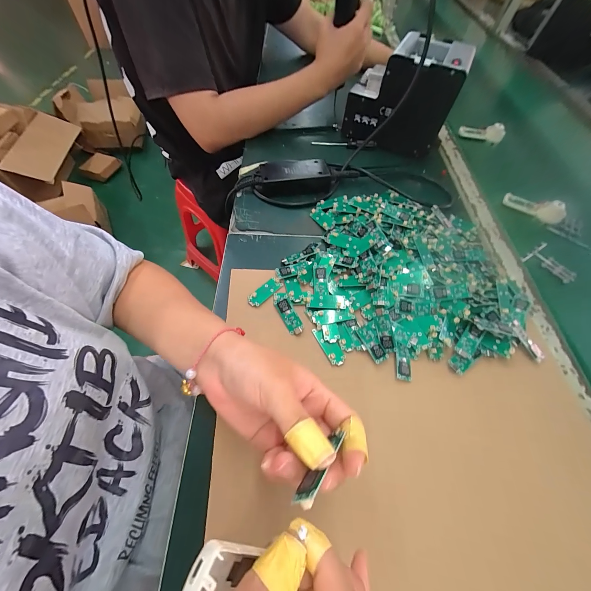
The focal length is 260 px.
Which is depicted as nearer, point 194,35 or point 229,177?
point 194,35

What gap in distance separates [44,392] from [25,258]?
0.10 m

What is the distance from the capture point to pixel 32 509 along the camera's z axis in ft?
0.51

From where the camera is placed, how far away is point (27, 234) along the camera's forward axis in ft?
0.64

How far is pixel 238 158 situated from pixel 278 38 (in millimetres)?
328

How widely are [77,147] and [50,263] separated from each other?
1.78 meters

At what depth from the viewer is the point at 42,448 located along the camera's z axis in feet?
0.54

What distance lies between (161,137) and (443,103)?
61.6 centimetres

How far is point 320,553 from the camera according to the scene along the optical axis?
0.13 m

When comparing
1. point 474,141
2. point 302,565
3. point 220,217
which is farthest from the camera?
point 220,217

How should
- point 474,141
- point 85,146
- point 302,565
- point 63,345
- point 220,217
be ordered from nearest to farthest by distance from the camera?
point 302,565, point 63,345, point 474,141, point 220,217, point 85,146

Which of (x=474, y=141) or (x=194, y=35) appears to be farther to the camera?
(x=474, y=141)

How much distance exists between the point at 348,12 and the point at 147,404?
0.71 meters

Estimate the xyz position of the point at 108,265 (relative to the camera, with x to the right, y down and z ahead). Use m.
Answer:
(-0.186, -0.030, 0.261)

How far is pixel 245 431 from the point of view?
19.1 cm

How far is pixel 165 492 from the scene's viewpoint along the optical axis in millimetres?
286

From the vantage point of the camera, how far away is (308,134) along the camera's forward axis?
0.55 m

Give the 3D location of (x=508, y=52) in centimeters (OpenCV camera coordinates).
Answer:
(72.9, -83.3, 90.1)

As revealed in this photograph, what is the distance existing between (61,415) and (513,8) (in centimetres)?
158.9

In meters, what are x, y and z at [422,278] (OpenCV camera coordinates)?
(0.160, -0.021, 0.330)

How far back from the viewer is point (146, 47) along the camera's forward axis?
416 millimetres

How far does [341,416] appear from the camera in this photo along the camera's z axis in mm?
179

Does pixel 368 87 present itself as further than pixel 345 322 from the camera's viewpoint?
Yes
